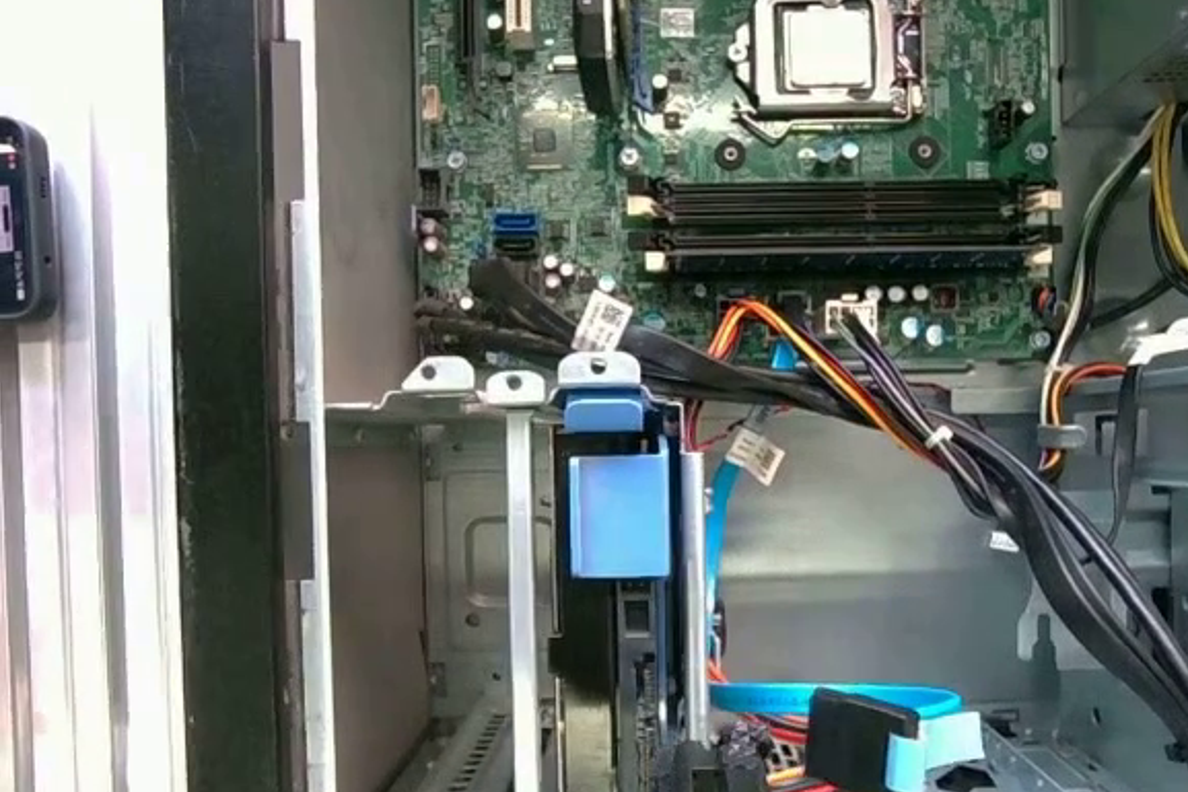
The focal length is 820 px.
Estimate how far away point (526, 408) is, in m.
0.18
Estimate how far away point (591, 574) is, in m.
0.17
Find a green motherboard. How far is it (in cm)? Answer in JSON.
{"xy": [929, 46], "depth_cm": 31.2}
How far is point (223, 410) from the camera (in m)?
0.16
